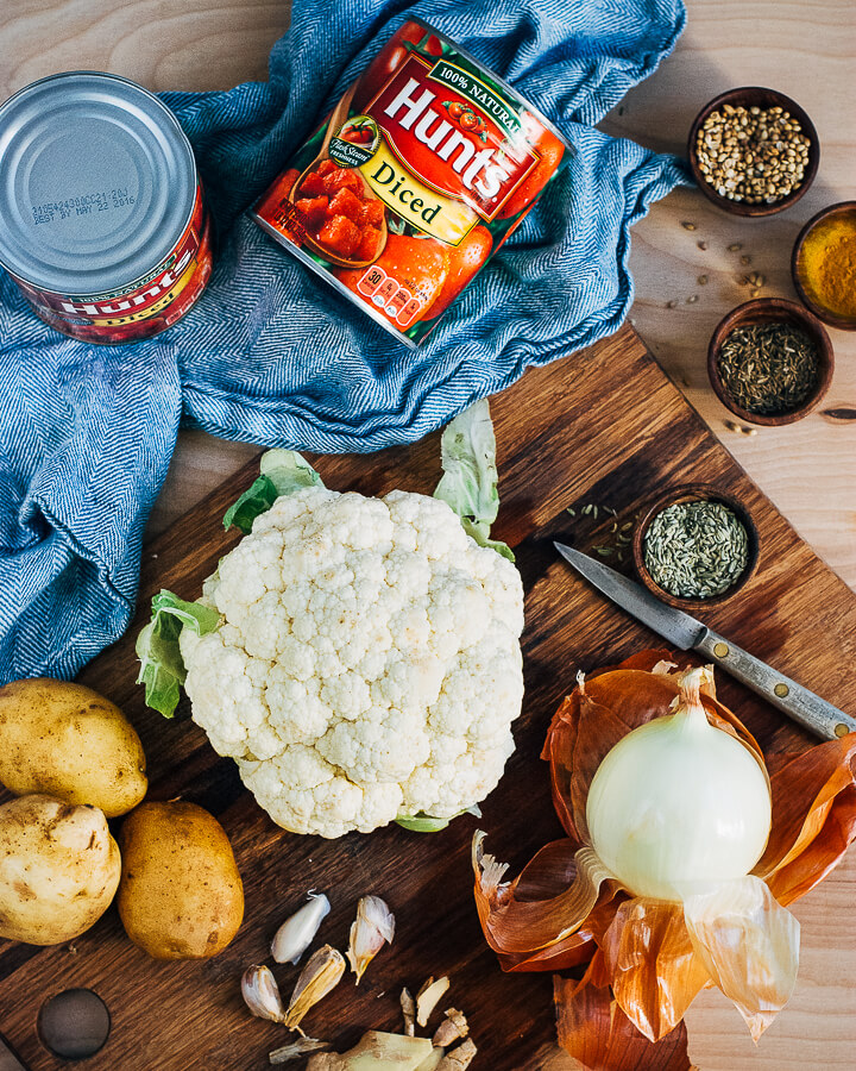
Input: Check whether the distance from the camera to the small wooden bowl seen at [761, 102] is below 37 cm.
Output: No
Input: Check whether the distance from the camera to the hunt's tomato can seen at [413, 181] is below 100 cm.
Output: Yes
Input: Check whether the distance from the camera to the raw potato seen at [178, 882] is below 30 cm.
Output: No
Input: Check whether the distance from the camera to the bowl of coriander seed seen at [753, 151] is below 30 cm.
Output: No
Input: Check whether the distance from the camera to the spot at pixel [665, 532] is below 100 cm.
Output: Yes
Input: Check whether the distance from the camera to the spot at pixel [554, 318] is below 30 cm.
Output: No
